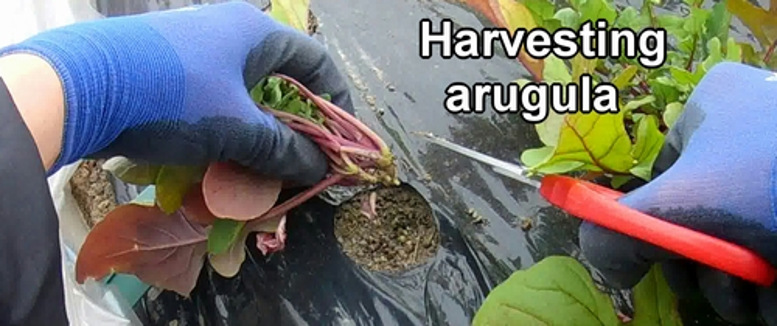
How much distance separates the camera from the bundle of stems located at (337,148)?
roughly 33.9 inches
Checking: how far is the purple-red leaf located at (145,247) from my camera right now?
roughly 34.1 inches
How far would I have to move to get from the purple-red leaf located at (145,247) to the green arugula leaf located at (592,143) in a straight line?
roughly 12.5 inches
